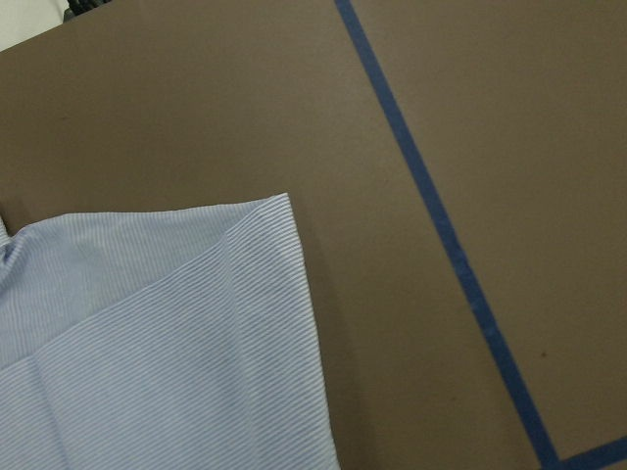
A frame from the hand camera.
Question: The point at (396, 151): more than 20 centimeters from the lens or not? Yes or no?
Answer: Yes

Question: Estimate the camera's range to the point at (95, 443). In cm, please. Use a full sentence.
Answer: The depth of the point at (95, 443) is 26.9 centimeters.

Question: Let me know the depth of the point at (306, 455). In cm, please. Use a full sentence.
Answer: Measured from the camera, the point at (306, 455) is 24.2 centimeters away.

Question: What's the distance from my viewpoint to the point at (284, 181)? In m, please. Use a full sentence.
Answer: The camera sees the point at (284, 181) at a depth of 0.294 meters.

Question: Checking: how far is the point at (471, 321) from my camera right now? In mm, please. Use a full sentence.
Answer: The range from the camera to the point at (471, 321) is 259 millimeters.

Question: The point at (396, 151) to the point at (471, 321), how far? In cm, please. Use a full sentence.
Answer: The estimated distance from the point at (471, 321) to the point at (396, 151) is 11.4 centimeters.

